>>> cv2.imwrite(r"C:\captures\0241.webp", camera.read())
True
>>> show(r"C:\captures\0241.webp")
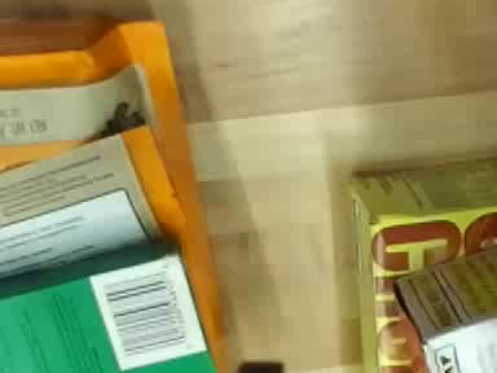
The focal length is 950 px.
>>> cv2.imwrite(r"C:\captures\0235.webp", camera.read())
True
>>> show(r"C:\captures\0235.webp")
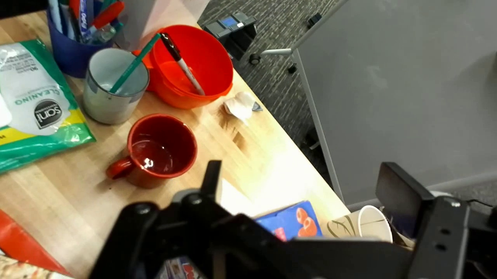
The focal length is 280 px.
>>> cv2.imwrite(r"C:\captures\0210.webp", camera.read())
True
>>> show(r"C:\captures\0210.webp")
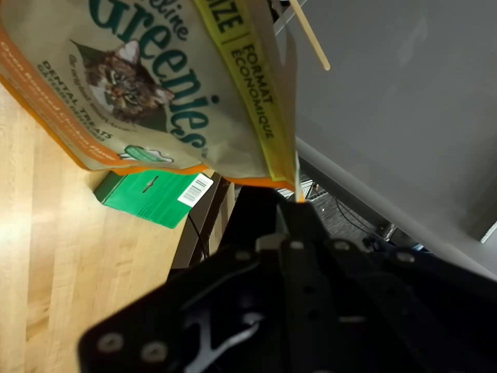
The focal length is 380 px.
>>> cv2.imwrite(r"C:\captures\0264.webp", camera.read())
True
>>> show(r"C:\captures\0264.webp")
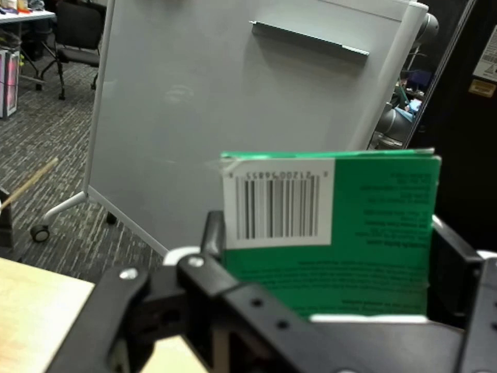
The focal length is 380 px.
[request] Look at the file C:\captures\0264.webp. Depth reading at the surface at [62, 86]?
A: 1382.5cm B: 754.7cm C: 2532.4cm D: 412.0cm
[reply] D
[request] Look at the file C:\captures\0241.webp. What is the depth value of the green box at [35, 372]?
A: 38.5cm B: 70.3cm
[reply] A
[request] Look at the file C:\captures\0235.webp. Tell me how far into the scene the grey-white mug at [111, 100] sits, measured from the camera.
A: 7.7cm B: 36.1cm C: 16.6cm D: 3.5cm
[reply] B
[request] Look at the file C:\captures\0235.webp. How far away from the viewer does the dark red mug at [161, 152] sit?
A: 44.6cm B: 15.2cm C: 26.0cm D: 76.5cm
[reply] A
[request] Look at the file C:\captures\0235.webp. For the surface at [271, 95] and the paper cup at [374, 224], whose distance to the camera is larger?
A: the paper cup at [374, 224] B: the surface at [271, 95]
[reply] B
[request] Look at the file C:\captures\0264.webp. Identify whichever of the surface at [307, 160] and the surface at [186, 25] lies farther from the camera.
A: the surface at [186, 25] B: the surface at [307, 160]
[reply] A
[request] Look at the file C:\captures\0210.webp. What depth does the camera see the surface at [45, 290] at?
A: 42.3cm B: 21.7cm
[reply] A
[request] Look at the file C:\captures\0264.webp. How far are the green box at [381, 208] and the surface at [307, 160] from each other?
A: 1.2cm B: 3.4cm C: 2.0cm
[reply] B
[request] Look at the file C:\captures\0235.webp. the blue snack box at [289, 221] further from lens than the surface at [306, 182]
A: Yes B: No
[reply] B
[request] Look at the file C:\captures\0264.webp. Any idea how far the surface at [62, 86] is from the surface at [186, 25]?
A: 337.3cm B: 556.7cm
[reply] A
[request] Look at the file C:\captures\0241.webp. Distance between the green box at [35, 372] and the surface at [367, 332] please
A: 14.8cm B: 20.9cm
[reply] A
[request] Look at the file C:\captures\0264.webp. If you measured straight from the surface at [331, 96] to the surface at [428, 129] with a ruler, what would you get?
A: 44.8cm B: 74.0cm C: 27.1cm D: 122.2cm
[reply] A
